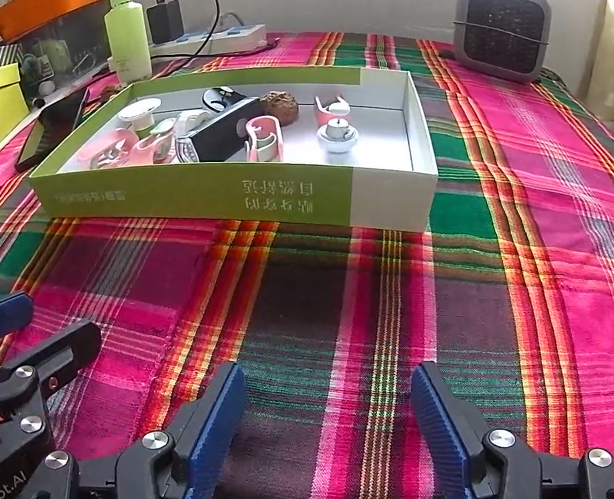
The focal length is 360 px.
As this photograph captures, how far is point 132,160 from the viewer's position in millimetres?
205

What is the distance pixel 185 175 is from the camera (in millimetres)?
161

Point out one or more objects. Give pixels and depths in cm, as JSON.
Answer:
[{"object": "black oblong gadget", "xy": [218, 137], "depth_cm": 20.8}, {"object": "small white pump cap", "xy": [337, 134], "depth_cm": 20.9}, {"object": "brown nut-like ball", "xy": [279, 106], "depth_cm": 23.2}]

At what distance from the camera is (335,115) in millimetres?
224

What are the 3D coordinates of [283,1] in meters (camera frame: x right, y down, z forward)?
(-0.047, -0.451, 0.529)

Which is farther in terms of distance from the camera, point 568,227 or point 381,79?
point 381,79

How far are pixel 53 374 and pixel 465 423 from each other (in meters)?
0.131

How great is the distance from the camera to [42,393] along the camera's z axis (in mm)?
85

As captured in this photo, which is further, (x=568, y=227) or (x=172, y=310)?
(x=568, y=227)

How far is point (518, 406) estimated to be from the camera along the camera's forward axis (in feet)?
0.347

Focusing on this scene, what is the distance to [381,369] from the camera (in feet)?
0.403

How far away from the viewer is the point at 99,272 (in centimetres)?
16.4

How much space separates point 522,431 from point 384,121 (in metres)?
0.221

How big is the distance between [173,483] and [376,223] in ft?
0.458

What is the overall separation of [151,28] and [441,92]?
0.433 metres

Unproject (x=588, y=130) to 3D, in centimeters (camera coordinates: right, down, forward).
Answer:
(29.6, -13.7, 27.6)

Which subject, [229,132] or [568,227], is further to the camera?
[229,132]

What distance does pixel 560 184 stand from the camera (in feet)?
0.653
